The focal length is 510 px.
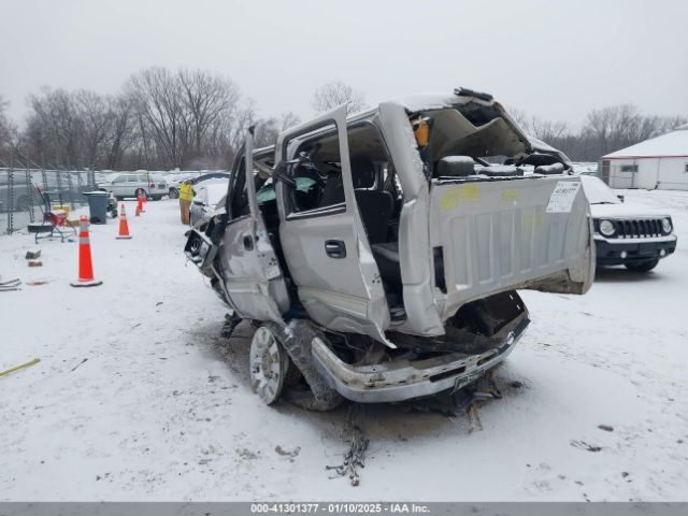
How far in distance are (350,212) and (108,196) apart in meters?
19.2

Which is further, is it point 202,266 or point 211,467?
point 202,266

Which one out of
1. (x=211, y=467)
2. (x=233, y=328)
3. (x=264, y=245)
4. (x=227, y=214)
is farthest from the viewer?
(x=233, y=328)

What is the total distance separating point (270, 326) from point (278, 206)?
983 millimetres

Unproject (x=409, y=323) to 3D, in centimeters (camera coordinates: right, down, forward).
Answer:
(41, 41, 319)

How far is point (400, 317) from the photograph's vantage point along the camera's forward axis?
10.7 ft

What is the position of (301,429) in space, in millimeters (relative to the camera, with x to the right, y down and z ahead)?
(-314, 1268, 3770)

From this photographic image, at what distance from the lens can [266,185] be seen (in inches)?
197

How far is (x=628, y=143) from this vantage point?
229 ft

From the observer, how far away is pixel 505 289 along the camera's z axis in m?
3.62

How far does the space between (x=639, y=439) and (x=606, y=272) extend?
247 inches

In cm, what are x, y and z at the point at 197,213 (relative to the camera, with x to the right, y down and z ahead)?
(-358, -109, 1242)

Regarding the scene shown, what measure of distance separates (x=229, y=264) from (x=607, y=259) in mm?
6170

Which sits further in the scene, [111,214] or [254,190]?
[111,214]

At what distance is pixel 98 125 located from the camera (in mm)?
65500

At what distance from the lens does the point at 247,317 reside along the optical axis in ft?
16.1

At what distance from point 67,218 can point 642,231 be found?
14317 millimetres

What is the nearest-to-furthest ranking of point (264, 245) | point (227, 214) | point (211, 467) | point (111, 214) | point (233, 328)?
1. point (211, 467)
2. point (264, 245)
3. point (227, 214)
4. point (233, 328)
5. point (111, 214)

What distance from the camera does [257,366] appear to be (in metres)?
4.34

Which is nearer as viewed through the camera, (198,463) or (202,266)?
(198,463)

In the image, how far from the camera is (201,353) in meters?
5.42

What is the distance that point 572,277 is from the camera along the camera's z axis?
13.7ft

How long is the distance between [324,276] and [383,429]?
1206 millimetres
